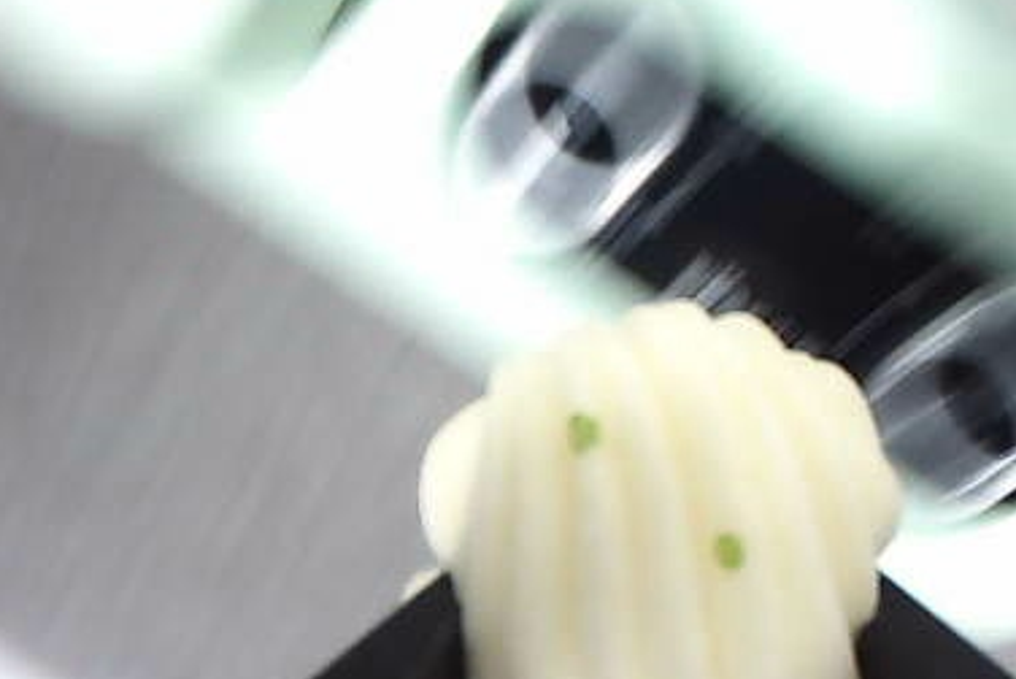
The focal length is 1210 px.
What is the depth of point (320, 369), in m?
0.288
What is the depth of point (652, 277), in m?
0.224
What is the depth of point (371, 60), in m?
0.222
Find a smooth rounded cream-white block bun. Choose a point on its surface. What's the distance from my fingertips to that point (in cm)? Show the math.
Where the fingertips would meet: at (663, 597), depth ≈ 12.3 cm
Smooth rounded cream-white block bun: at (660, 512), depth ≈ 10.5 cm
Forward = object depth − fingertip depth = 10.5 − 12.3 = -1.8 cm
Right of the fingertips ≈ 0.0 cm
Down from the fingertips ≈ -1.2 cm
Distance = √(forward² + right² + down²) = √((-1.8)² + 0.0² + (-1.2)²) = 2.2 cm
